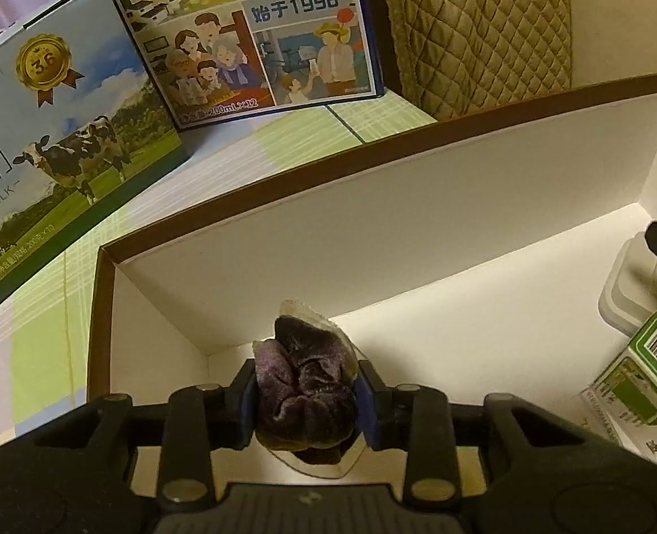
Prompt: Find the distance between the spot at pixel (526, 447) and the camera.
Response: 7.0 centimetres

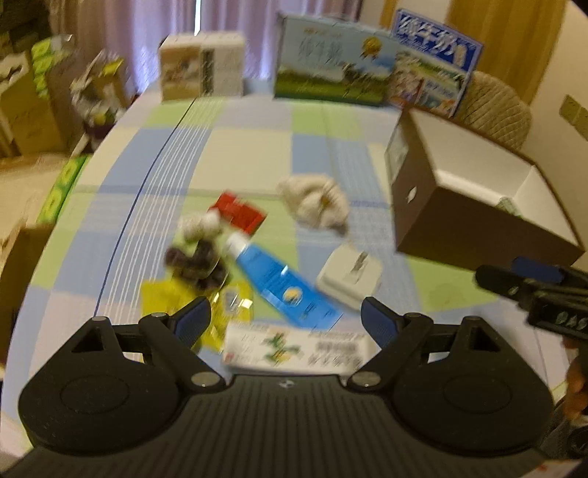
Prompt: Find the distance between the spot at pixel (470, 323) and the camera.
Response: 8.1 centimetres

